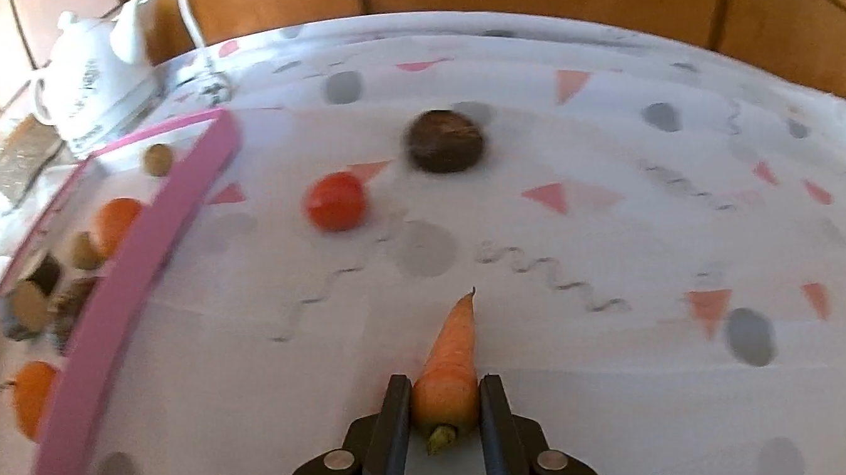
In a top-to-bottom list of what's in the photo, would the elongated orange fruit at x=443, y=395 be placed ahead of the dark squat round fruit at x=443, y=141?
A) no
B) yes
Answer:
A
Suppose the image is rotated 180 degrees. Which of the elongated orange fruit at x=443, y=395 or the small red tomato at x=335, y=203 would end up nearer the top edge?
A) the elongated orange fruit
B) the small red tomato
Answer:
A
